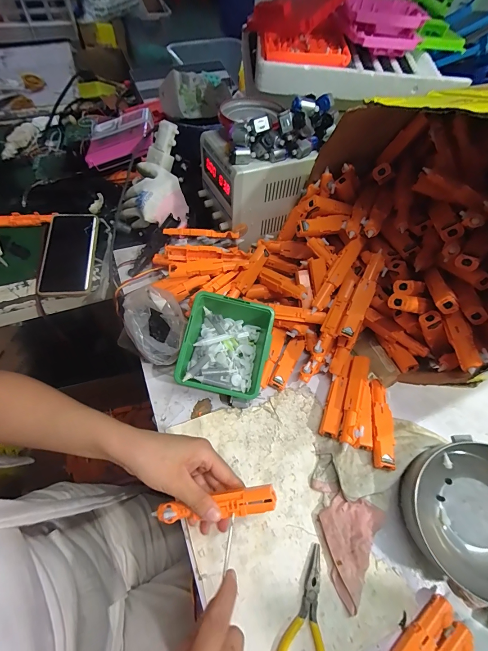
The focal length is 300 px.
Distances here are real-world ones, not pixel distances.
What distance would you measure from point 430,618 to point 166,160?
0.697 meters

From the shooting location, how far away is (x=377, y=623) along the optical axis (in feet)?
1.043

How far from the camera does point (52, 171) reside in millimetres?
619

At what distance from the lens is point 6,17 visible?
2.792 feet

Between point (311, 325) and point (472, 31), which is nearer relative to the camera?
point (311, 325)

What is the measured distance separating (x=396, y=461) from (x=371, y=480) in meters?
0.040

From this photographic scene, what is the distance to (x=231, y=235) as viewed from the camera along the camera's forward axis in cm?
45.5

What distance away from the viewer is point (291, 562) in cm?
33.7

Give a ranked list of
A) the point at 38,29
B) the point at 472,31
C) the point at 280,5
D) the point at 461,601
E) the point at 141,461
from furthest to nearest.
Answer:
1. the point at 38,29
2. the point at 472,31
3. the point at 280,5
4. the point at 461,601
5. the point at 141,461

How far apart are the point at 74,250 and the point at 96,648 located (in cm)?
52.3

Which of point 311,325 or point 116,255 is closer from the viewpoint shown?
point 311,325

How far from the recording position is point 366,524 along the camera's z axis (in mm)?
347

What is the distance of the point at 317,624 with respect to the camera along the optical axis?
0.312 meters

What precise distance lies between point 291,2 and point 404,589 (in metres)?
0.818

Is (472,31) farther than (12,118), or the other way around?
(12,118)

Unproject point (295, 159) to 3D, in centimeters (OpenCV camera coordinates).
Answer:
(7.1, -22.7, 41.4)

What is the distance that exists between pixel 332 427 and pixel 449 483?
14.3 centimetres

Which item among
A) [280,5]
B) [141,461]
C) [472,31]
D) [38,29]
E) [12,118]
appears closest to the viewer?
[141,461]

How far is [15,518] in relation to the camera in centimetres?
22.7

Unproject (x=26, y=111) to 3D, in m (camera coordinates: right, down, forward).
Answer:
(-0.509, -0.500, 0.707)

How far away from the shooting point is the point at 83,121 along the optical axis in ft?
2.122

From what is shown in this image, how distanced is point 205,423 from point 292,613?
0.708 ft

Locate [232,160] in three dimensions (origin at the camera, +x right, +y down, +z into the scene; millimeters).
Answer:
(-15, -214, 391)
